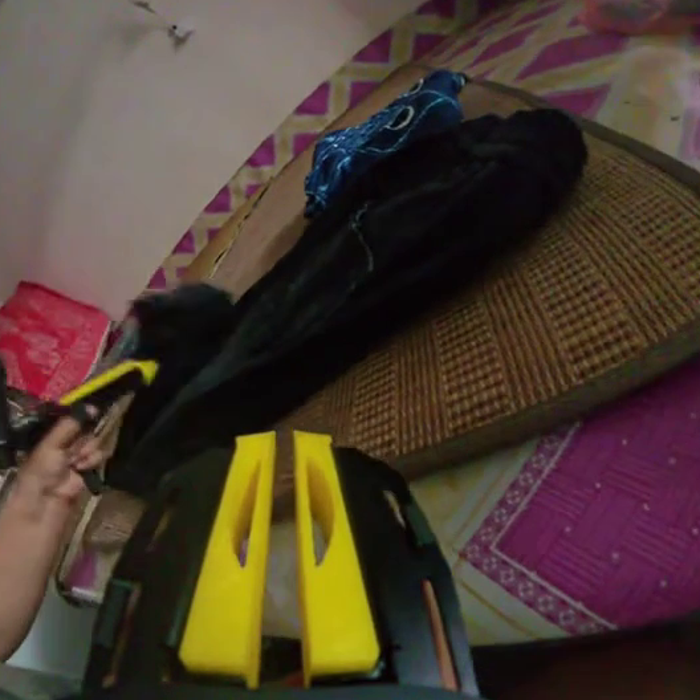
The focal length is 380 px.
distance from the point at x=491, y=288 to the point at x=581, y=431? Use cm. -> roughly 12.5 centimeters
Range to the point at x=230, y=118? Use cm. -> roughly 200.3 centimeters
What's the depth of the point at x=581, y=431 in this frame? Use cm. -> roughly 17.1 centimeters
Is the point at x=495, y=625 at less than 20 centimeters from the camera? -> yes
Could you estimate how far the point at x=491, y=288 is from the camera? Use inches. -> roughly 10.4 inches
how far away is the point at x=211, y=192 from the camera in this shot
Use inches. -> roughly 91.2 inches
